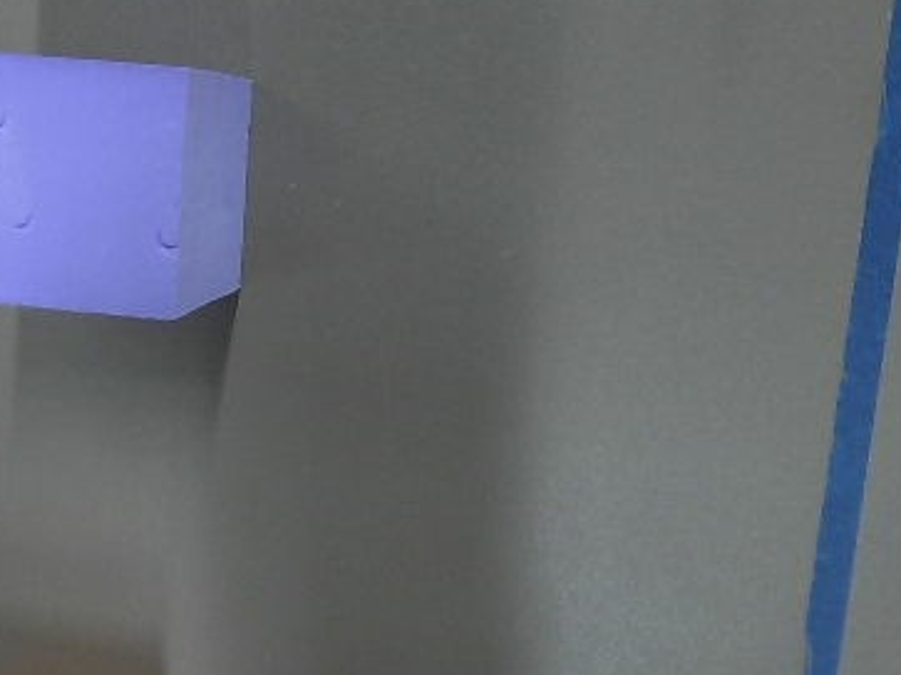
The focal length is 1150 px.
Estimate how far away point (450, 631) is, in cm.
32.6
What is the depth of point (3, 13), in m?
0.34
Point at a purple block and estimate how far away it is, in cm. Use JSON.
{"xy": [90, 172], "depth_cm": 27.2}
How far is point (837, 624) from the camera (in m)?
0.31
